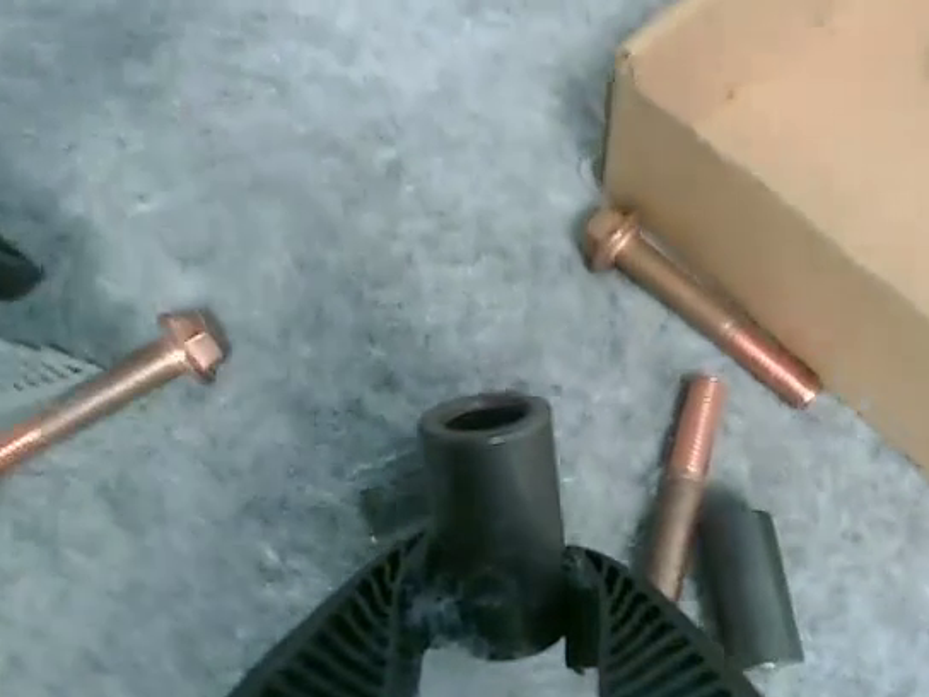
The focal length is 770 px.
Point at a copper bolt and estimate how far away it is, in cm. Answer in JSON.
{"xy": [613, 243], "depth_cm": 20.3}
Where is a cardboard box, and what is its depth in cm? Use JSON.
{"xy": [853, 161], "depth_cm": 22.7}
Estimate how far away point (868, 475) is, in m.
0.20
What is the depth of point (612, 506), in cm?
19.0
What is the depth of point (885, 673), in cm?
17.7
